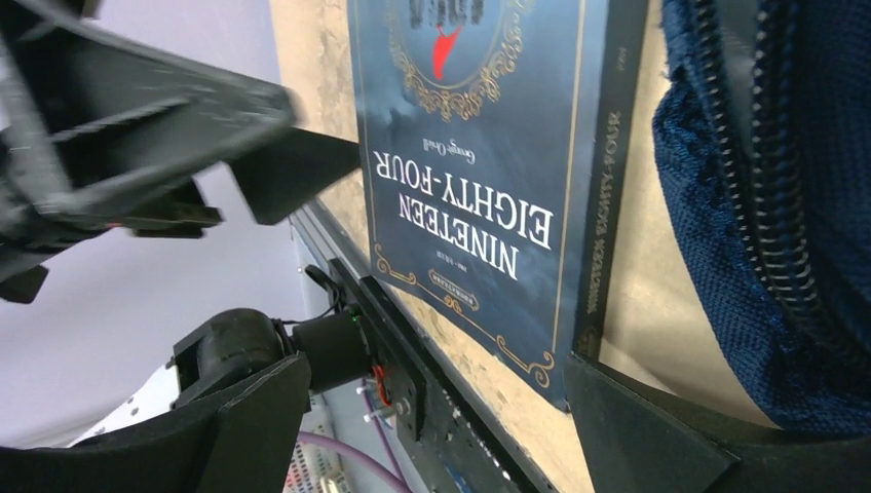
What's the spacing between the jaw tips and the zipper at column 760, row 179?
(A) 0.101 m
(B) 0.182 m
(C) 0.329 m
Answer: (A) 0.101 m
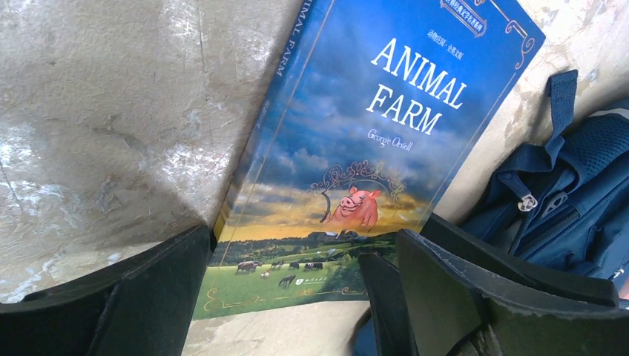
What's the spacing between the jaw tips and the bag at column 549, row 214?
(A) 0.502 m
(B) 0.254 m
Answer: (B) 0.254 m
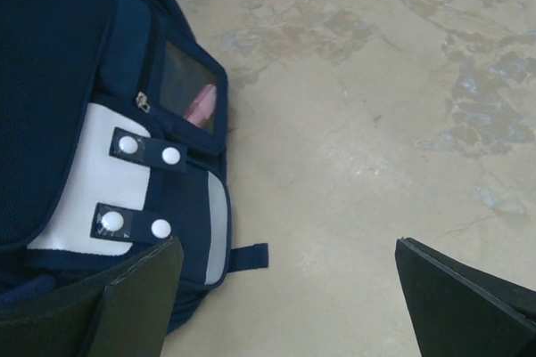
What's the spacing between the jaw tips and the bag at column 69, row 85?
(A) 0.108 m
(B) 0.216 m
Answer: (B) 0.216 m
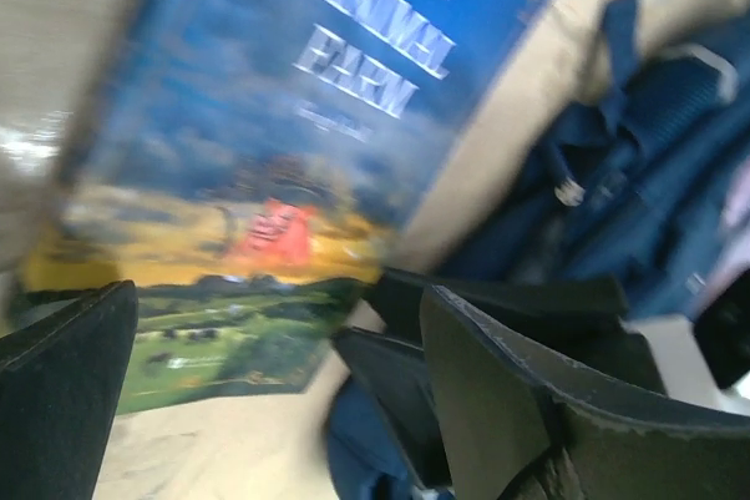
What's the spacing between the jaw tips and the bag at column 629, row 201?
(A) 2.032 m
(B) 1.040 m
(C) 0.532 m
(D) 0.272 m
Answer: (D) 0.272 m
